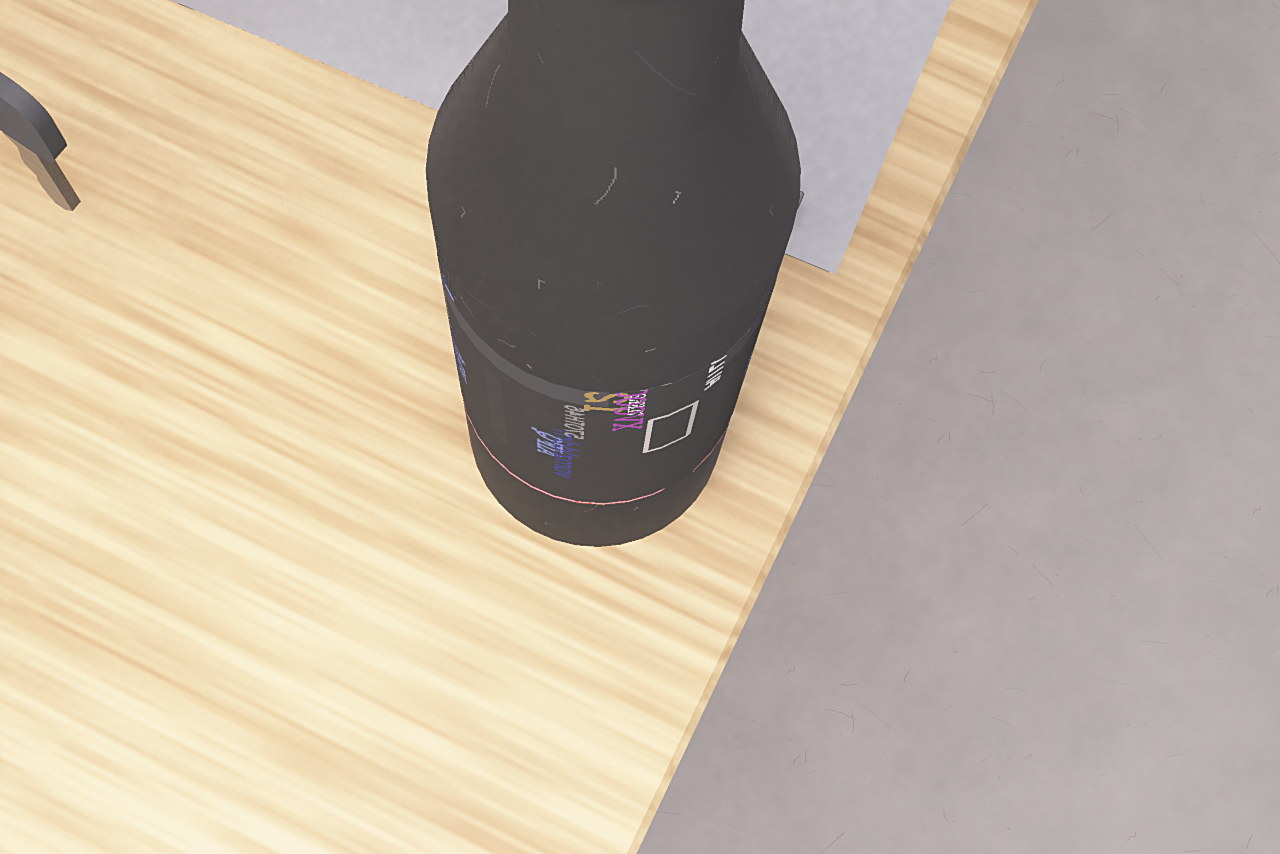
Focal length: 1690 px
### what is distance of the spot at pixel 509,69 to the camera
I'd estimate 9.1 inches.

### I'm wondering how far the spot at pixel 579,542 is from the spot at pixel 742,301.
Just about 5.4 inches.

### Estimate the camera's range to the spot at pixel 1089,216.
49.9 inches.

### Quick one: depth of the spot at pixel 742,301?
Approximately 10.4 inches.

